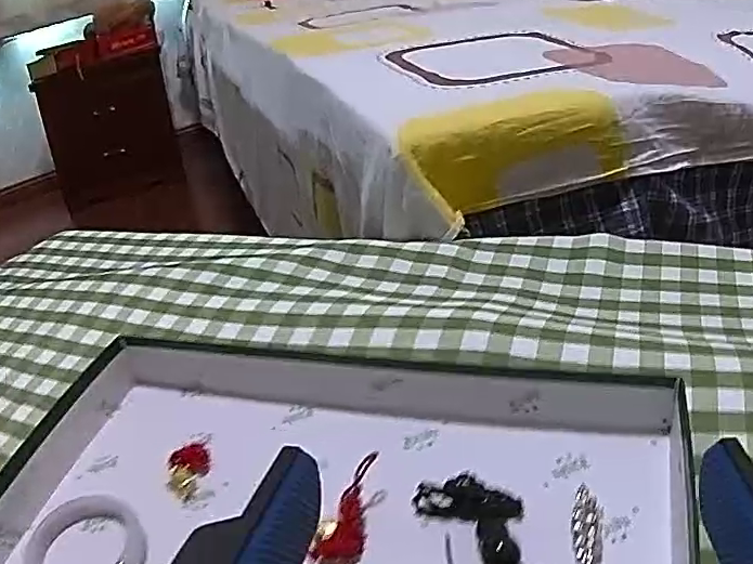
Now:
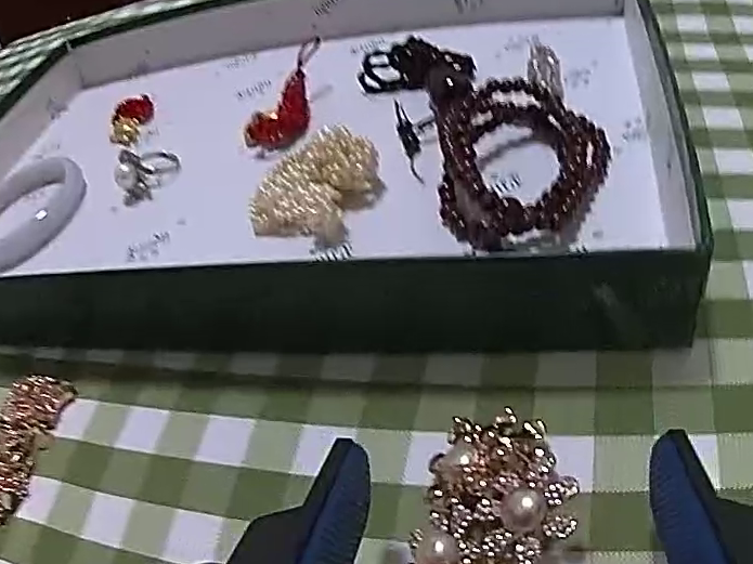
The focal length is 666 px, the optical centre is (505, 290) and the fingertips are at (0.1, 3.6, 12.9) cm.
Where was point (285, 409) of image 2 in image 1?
out of view
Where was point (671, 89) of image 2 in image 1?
out of view
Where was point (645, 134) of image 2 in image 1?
out of view
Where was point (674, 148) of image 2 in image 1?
out of view
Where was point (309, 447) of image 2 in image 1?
out of view
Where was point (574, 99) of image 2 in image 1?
[611, 560]
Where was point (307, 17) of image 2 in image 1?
[364, 390]
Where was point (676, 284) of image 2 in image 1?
out of view
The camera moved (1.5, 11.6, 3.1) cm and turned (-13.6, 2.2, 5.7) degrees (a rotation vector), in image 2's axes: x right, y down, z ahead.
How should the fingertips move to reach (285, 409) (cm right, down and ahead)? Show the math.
In image 1: out of view, so can't triangulate
Depth ≈ 15.9 cm
Right of the camera ≈ -5.5 cm
Down from the camera ≈ 3.0 cm
Offset = (right, down, depth) − fingertips = (-5.5, 3.0, 15.9) − (0.1, 3.6, 12.9) = (-5.6, -0.6, 3.0) cm
Would closing now pinch that exact spot? no
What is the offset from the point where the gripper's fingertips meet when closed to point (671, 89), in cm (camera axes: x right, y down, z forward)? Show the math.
In image 1: out of view, so can't triangulate
Depth ≈ 18.4 cm
Right of the camera ≈ 4.8 cm
Down from the camera ≈ -5.9 cm
Offset = (right, down, depth) − fingertips = (4.8, -5.9, 18.4) − (0.1, 3.6, 12.9) = (4.7, -9.5, 5.5) cm
Would closing now pinch that exact spot? no
